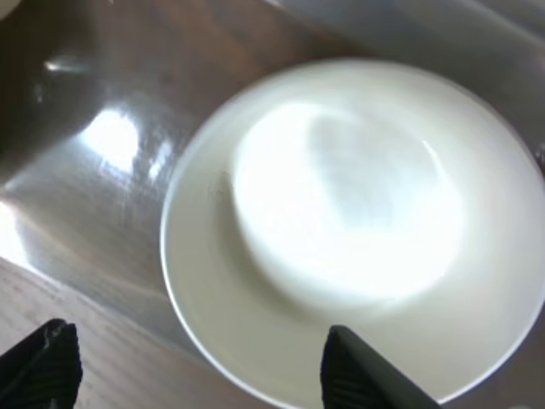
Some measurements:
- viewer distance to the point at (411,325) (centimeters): 20.2
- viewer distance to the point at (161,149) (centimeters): 21.4
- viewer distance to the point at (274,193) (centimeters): 20.5
